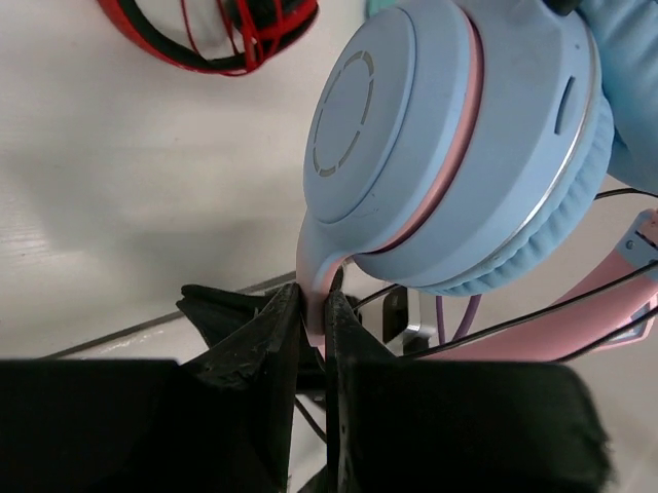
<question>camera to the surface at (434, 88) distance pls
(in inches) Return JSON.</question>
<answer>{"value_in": 3.2}</answer>
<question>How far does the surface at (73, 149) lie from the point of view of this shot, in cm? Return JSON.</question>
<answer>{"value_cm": 30.7}</answer>
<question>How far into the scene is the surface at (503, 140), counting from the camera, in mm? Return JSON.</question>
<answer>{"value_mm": 76}</answer>
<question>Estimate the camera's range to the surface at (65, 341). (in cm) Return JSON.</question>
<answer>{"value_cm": 35.4}</answer>
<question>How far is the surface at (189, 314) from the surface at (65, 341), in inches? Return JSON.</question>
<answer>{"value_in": 6.6}</answer>
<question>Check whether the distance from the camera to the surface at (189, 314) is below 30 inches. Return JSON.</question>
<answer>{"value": true}</answer>
